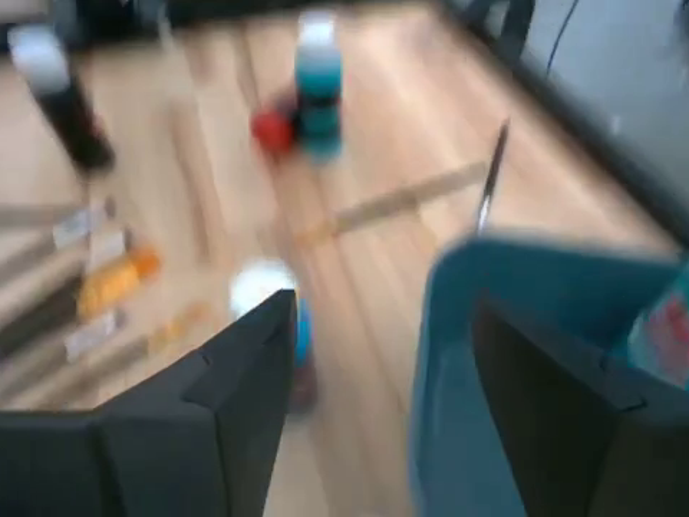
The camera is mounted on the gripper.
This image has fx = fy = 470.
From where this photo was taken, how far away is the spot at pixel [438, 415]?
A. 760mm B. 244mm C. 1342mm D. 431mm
B
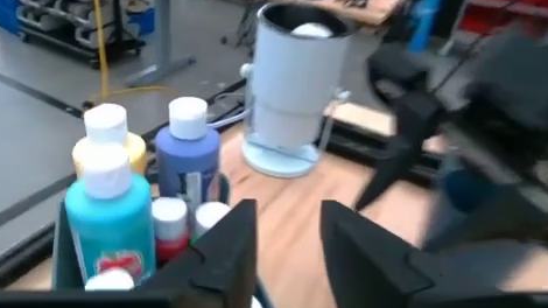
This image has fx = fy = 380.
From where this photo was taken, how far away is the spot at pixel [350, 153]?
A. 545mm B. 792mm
A
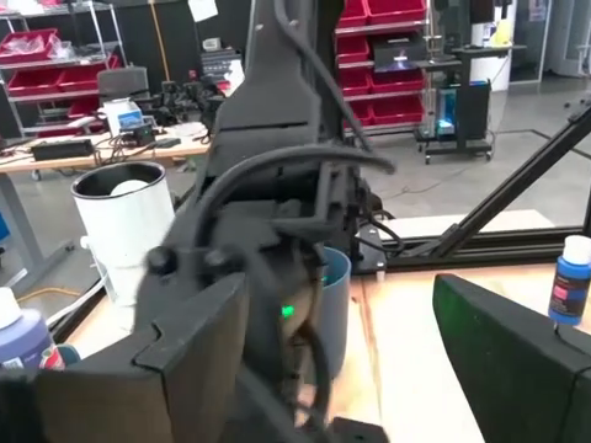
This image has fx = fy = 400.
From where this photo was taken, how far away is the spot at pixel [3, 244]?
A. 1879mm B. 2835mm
B
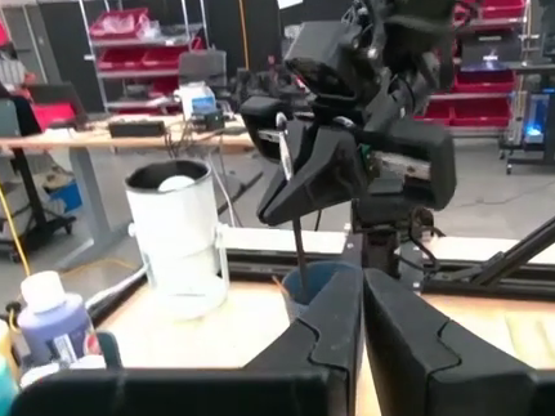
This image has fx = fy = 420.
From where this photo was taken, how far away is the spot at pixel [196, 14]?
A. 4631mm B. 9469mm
A
